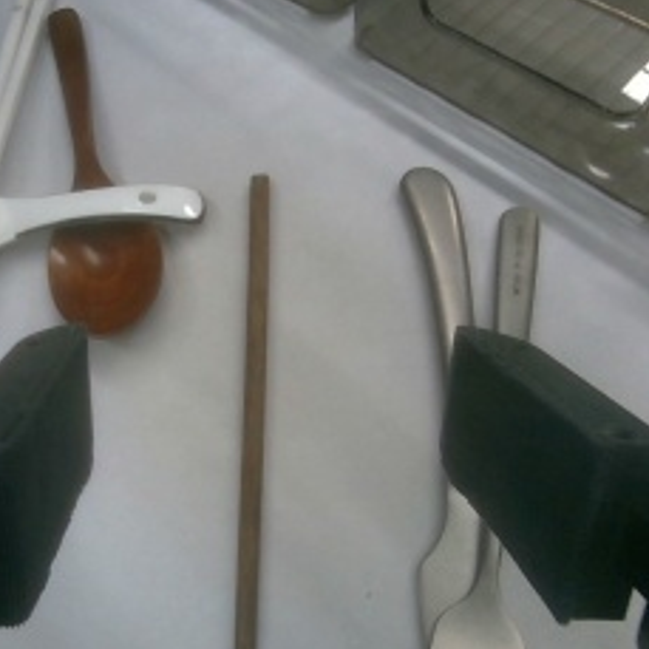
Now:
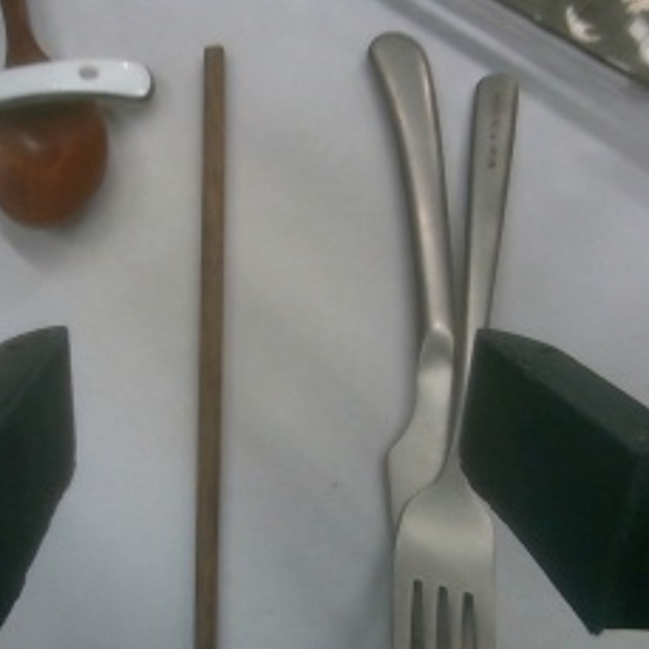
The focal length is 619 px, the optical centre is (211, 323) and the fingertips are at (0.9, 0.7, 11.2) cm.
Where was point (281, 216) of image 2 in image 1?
[320, 334]
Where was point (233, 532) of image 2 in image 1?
[270, 637]
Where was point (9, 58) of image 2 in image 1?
[77, 181]
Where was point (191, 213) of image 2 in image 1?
[236, 328]
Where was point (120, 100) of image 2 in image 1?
[174, 222]
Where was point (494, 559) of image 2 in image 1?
out of view
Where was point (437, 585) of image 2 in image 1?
out of view
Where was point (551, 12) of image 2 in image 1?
[567, 153]
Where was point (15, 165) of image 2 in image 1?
[78, 278]
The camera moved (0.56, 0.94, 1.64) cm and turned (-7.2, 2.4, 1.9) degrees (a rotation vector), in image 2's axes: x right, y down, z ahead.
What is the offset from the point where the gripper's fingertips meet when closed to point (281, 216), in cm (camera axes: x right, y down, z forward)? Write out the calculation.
Same point in image 1: (320, 334)
Lens distortion: small
Without the rotation = (320, 334) rotated by (7.2, -2.4, -1.9) degrees = (293, 253)
Disparity in y = 253 - 216 = 37 px
Pixels from centre = 253 - 323 = -70 px
Depth = (focal length × move down - pixels from centre × move ahead) / disparity = (619 × 0.94 - (-70) × 1.64) / 37 = (581.86 - (-114.8)) / 37 = 696.66 / 37 = 18.8 cm
Right of the camera = (x - centre x) × depth / focal length = (281 - 211) × 18.8 / 619 = 2.1 cm
Down from the camera = (y - centre y) × depth / focal length = (216 - 323) × 18.8 / 619 = -3.2 cm
From the fingertips = (right, down, depth) - fingertips = (2.1, -3.2, 18.8) - (0.9, 0.7, 11.2) = (1.2, -3.9, 7.6) cm
Between the fingers? no
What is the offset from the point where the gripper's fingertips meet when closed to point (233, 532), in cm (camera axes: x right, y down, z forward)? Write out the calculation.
Same point in image 1: (270, 637)
Lens distortion: small
Without the rotation = (270, 637) rotated by (7.2, -2.4, -1.9) degrees = (250, 542)
Disparity in x = 250 - 233 = 17 px
Pixels from centre = 250 - 211 = 39 px
Depth = (focal length × move right - pixels from centre × move ahead) / disparity = (619 × 0.56 - 39 × 1.64) / 17 = (346.64 - 63.96) / 17 = 282.68 / 17 = 16.6 cm
Right of the camera = (x - centre x) × depth / focal length = (233 - 211) × 16.6 / 619 = 0.6 cm
Down from the camera = (y - centre y) × depth / focal length = (532 - 323) × 16.6 / 619 = 5.6 cm
From the fingertips = (right, down, depth) - fingertips = (0.6, 5.6, 16.6) - (0.9, 0.7, 11.2) = (-0.3, 4.9, 5.4) cm
Between the fingers? no
